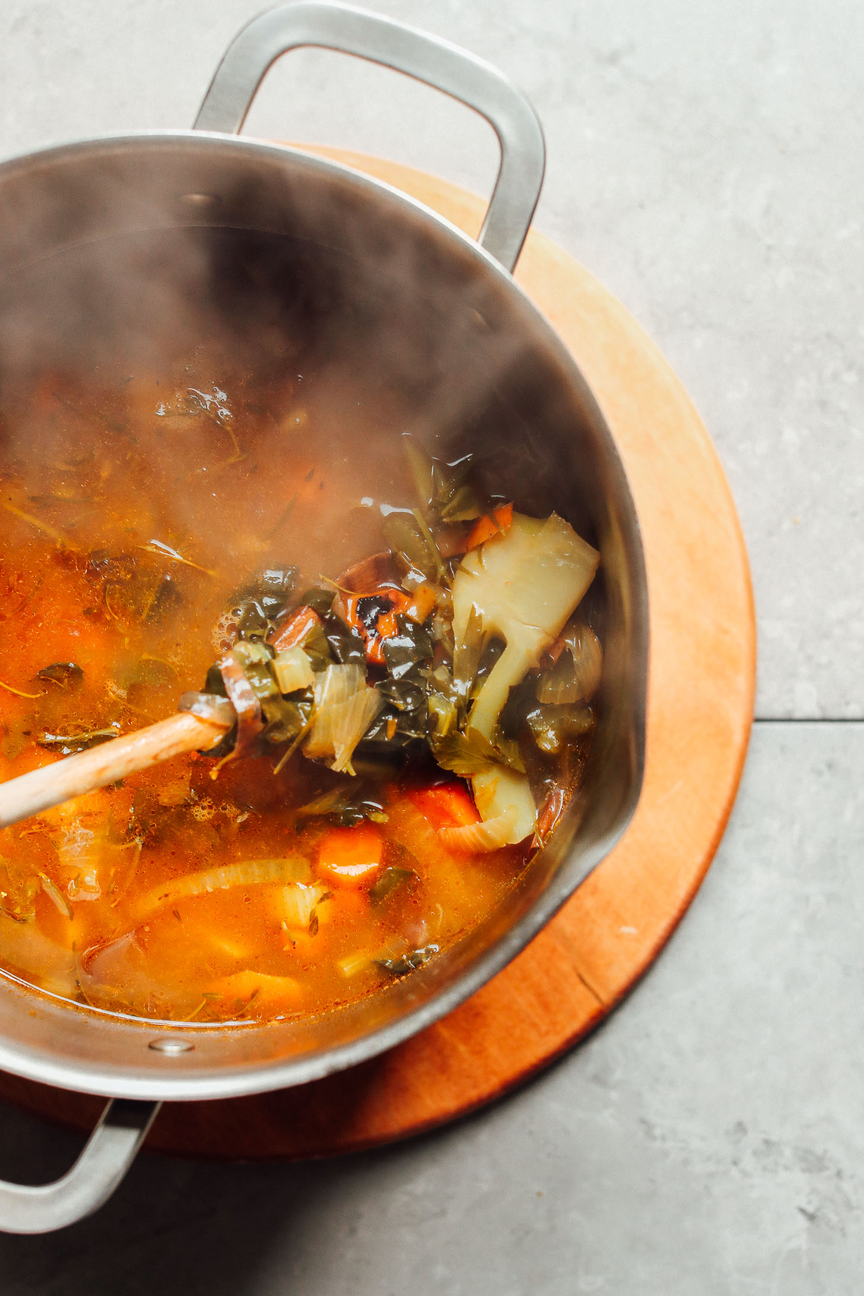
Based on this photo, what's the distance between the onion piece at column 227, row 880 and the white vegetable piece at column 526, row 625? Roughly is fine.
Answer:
11cm.
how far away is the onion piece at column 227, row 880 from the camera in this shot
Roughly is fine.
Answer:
34cm.
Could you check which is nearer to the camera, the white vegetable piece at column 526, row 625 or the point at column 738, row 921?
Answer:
The white vegetable piece at column 526, row 625.
